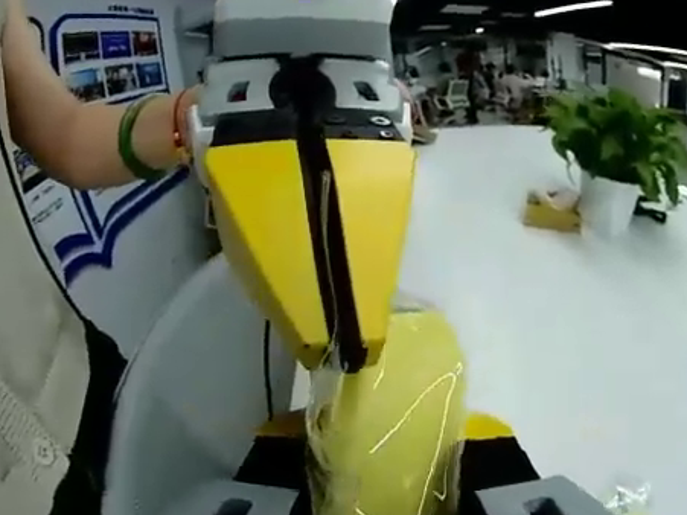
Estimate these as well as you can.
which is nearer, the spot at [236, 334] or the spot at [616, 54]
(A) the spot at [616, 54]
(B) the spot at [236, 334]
(B) the spot at [236, 334]
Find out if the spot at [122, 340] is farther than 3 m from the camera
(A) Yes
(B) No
(B) No
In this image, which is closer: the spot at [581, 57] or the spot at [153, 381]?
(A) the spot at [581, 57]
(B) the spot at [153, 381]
(B) the spot at [153, 381]
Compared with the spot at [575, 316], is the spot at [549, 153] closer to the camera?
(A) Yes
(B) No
(B) No
